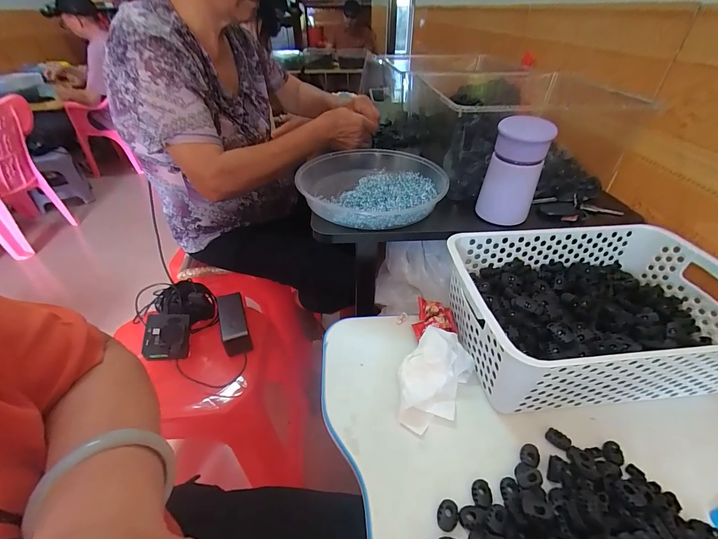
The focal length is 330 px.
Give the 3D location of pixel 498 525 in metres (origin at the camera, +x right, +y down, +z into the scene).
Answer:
(0.113, 0.208, 0.270)

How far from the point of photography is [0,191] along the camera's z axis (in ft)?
6.290

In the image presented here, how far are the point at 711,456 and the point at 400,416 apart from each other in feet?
1.031

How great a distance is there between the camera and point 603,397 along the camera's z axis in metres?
0.358

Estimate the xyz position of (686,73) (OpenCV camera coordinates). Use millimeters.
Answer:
(456, -273, 463)

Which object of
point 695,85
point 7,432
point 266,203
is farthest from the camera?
point 266,203

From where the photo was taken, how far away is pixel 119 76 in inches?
23.95

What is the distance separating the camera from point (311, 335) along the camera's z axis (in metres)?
1.095

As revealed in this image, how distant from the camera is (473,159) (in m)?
0.560

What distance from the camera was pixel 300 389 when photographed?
1.064 m

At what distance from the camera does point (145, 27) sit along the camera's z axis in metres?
0.580

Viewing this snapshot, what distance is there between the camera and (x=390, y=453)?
33.5 centimetres

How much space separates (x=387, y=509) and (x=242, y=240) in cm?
61.0

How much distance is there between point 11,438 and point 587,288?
1.929ft

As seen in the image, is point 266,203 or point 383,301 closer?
point 383,301

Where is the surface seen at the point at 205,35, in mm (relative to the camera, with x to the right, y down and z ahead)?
(-330, -502, 715)

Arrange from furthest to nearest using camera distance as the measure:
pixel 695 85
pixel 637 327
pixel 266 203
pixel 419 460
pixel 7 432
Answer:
pixel 266 203 > pixel 695 85 > pixel 637 327 > pixel 419 460 > pixel 7 432

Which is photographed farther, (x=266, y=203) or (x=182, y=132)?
(x=266, y=203)

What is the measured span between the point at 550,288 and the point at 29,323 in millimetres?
534

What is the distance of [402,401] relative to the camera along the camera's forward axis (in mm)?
364

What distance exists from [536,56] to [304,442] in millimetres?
1267

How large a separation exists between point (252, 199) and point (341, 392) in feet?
1.739
